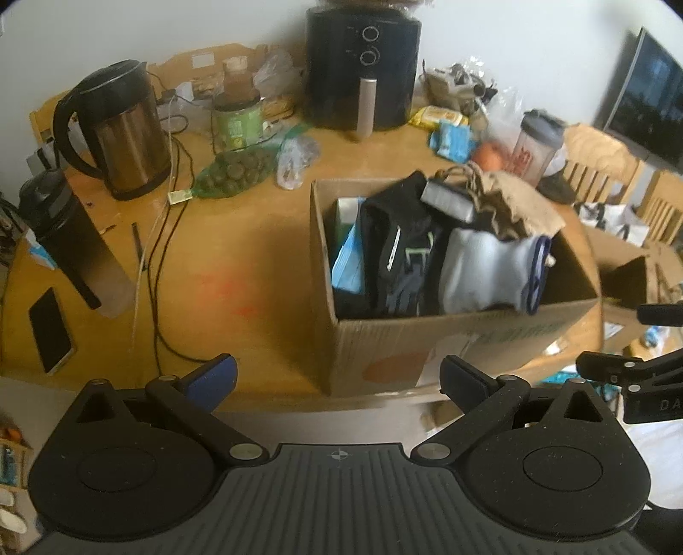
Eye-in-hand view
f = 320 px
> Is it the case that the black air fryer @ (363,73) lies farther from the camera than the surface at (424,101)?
No.
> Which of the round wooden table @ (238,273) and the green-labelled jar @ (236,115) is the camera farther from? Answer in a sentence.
In terms of distance to the camera, between the round wooden table @ (238,273) and the green-labelled jar @ (236,115) the larger belongs to the green-labelled jar.
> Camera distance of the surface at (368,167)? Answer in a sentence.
The estimated depth of the surface at (368,167) from the camera is 56.4 centimeters.
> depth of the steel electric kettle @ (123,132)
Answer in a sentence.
The camera is separated from the steel electric kettle @ (123,132) by 40.2 centimeters.
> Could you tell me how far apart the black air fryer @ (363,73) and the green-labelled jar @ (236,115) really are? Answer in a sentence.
As the crow flies, the black air fryer @ (363,73) to the green-labelled jar @ (236,115) is 25.6 centimeters.
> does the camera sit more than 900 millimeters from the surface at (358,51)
No.
